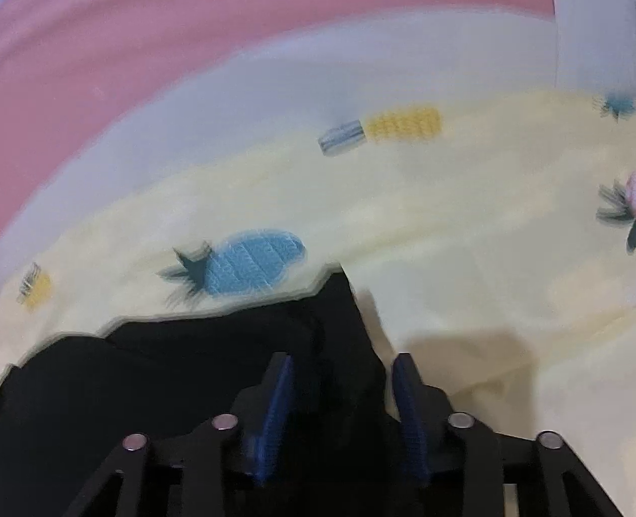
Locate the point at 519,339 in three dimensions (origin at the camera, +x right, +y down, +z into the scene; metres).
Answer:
(0.134, 0.051, 0.171)

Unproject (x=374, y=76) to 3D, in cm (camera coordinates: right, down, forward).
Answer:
(7.8, -26.9, 39.8)

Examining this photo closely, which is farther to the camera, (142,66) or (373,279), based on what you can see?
(142,66)

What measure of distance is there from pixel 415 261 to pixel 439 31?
37.3 cm

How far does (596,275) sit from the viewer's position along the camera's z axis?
179 mm

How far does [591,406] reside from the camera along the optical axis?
0.393 ft

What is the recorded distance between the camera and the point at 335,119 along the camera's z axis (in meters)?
0.438

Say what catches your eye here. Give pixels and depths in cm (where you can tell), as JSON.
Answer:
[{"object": "white upright panel", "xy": [594, 21]}, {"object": "pale yellow sheet", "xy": [518, 269], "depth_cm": 21.0}]

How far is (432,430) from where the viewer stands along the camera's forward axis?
0.070 m

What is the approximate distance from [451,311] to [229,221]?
0.257m

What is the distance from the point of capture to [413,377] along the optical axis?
0.095 m

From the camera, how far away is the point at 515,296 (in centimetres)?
19.4

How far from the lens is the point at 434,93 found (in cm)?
41.3

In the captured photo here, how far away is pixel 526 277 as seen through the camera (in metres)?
0.202

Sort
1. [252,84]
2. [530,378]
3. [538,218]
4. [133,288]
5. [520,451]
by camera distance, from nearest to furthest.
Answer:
[520,451] → [530,378] → [538,218] → [133,288] → [252,84]

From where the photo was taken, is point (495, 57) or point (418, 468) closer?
point (418, 468)

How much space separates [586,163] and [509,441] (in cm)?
38.3

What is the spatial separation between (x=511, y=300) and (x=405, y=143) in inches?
9.83
